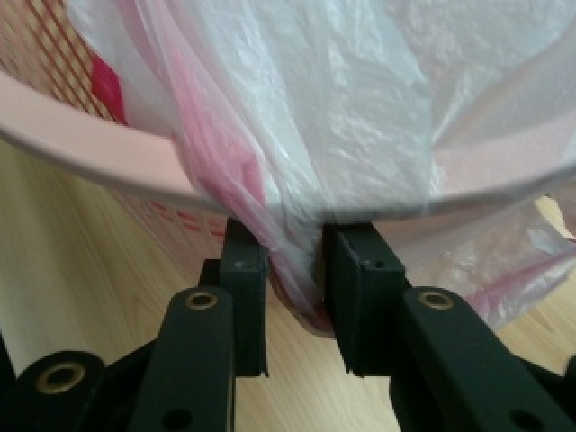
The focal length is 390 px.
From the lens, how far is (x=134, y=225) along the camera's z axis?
13.45 inches

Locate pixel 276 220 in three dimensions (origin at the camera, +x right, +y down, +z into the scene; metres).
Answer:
(-0.003, 0.001, 0.095)

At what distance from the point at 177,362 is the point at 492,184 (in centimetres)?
9.0

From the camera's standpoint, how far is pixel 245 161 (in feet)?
0.310

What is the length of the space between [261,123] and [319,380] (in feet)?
0.834

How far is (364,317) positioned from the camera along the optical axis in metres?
0.083

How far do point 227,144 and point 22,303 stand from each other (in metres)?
0.296

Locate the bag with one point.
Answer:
(346,116)

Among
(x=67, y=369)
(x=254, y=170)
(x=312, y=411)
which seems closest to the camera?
(x=67, y=369)

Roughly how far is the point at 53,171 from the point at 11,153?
4.9 cm

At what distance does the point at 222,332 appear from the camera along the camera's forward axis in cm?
6.6

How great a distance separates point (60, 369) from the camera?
60 mm

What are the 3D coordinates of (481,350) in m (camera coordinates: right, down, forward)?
(0.031, 0.021, 0.064)

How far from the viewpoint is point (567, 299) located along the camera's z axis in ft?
1.197

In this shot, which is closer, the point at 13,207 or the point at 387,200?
the point at 387,200

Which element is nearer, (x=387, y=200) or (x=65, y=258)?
(x=387, y=200)

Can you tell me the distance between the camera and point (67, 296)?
0.998 ft

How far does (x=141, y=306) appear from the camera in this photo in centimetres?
30.9
